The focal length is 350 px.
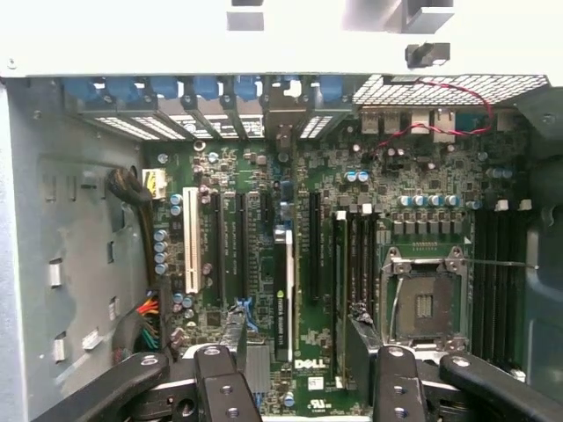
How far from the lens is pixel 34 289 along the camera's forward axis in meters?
0.157

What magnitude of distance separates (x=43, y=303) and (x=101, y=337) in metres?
0.062

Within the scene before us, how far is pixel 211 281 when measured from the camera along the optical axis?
0.294 metres

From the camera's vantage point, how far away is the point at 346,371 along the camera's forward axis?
0.297m

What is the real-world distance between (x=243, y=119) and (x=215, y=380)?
22.4 centimetres

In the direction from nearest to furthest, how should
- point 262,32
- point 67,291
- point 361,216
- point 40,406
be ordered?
1. point 262,32
2. point 40,406
3. point 67,291
4. point 361,216

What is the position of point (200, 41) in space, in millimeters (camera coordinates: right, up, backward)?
(-32, 69, -137)

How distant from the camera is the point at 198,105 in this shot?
0.591ft

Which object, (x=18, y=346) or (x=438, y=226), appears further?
(x=438, y=226)

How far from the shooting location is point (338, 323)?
298 mm

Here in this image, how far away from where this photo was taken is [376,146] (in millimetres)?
266

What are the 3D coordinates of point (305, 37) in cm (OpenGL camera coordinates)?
(1.0, 7.1, -13.8)

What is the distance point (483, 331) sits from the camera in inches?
11.90

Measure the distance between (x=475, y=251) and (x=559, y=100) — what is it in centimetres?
13.4

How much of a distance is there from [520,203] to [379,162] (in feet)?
0.398

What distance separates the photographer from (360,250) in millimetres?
293

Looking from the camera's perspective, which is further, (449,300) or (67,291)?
(449,300)

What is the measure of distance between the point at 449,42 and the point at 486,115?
0.583ft

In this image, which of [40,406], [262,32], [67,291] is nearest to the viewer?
[262,32]

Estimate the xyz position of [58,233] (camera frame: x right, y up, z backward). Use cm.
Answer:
(-11.3, -0.9, -17.5)

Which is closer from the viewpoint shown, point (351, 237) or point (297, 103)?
point (297, 103)

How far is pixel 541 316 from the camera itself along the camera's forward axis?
11.34 inches

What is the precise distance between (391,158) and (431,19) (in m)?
0.116
